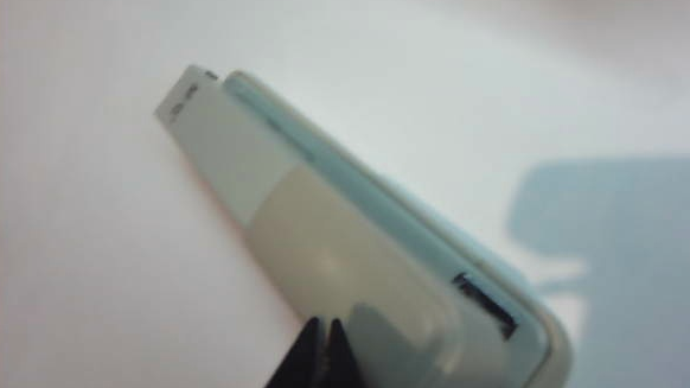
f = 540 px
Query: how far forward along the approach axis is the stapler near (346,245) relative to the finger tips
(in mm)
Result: Around 26 millimeters
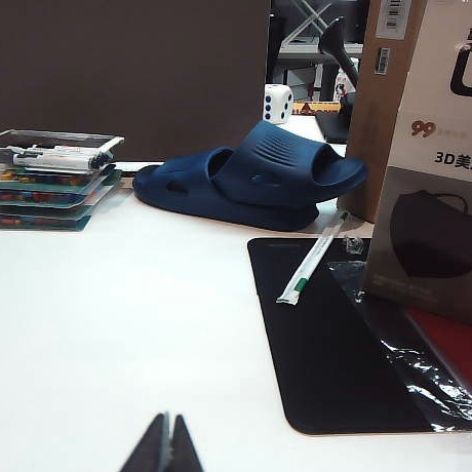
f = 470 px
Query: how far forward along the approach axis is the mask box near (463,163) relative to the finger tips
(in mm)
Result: Around 271 millimeters
